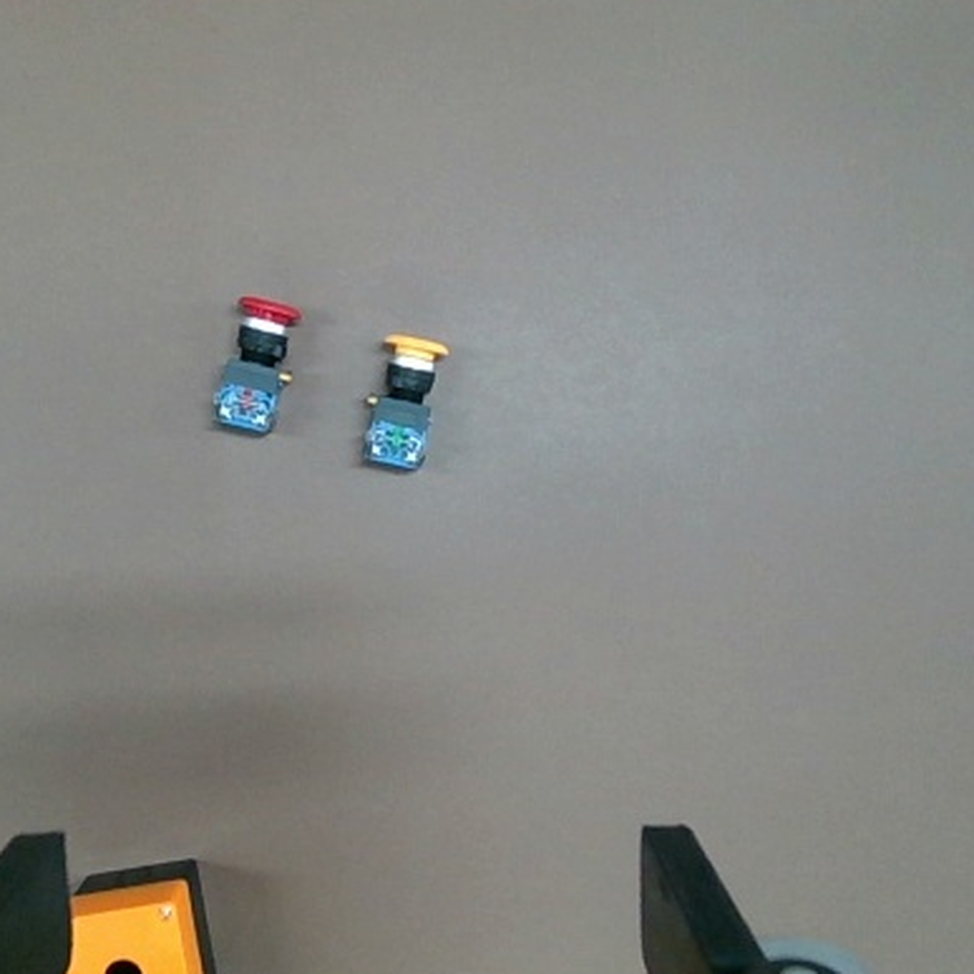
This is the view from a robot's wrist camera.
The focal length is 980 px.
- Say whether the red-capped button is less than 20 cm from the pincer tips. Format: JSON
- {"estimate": false}
